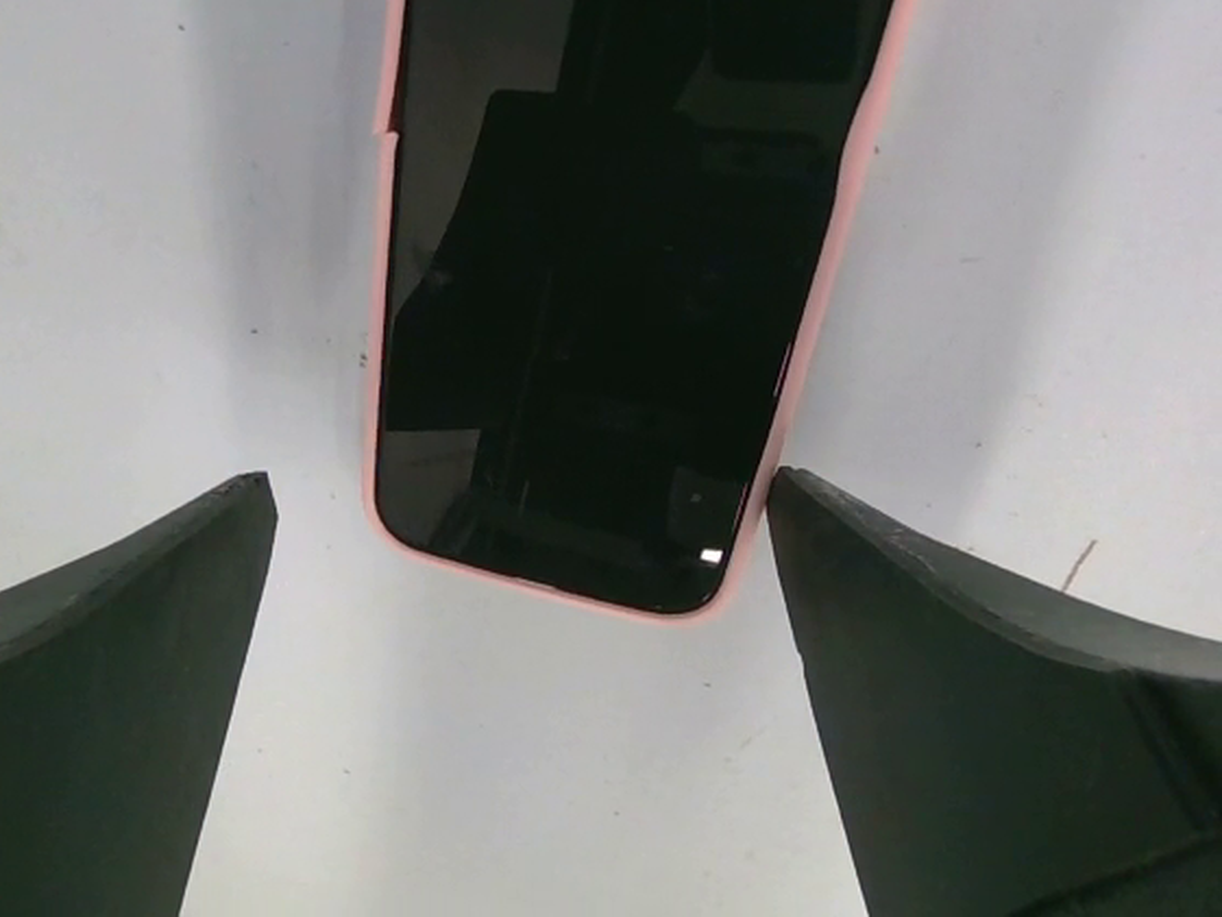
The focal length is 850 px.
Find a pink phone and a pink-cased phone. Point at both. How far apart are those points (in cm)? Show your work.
Pink phone: at (639, 62), depth: about 12.7 cm
Pink-cased phone: at (857, 155), depth: about 12.7 cm
Offset in the image plane: about 3.6 cm
Depth offset = 12.7 - 12.7 = 0.0 cm
Total distance = sqrt(offset in the image plane^2 + depth offset^2) = sqrt(3.6^2 + 0.0^2) = 3.6 cm
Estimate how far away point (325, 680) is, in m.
0.20
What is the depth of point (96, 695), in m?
0.09
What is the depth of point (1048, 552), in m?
0.15
